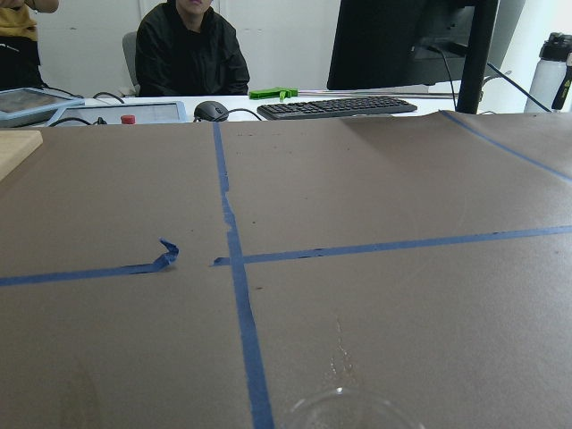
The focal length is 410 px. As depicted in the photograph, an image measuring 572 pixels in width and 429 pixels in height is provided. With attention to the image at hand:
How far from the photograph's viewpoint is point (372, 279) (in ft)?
0.993

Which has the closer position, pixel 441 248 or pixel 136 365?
pixel 136 365

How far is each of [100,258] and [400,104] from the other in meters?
1.057

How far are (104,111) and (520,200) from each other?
92.1 cm

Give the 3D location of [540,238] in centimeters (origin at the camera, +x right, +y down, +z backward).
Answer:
(22.3, 2.2, -36.3)

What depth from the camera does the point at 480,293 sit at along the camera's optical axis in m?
0.291

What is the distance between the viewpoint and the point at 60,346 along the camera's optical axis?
0.237m

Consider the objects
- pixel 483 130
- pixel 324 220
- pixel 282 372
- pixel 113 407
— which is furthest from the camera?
pixel 483 130

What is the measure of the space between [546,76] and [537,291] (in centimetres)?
72.8

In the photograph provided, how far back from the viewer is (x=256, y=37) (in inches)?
95.60

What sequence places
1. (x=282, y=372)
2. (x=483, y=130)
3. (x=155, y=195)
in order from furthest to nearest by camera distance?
1. (x=483, y=130)
2. (x=155, y=195)
3. (x=282, y=372)

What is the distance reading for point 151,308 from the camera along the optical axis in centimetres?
26.7

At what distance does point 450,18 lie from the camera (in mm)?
795

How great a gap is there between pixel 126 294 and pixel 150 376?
76mm

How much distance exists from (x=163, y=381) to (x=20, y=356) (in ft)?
0.277

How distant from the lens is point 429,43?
0.802 m

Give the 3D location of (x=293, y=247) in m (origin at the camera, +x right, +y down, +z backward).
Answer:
(0.005, 0.028, -0.338)

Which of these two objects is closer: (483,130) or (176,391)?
(176,391)

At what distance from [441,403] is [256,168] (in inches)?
13.38

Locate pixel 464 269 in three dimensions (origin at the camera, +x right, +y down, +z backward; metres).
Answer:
(0.136, 0.043, -0.318)

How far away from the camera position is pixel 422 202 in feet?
1.383

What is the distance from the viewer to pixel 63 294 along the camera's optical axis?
278 millimetres

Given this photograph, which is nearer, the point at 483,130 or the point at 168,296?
the point at 168,296
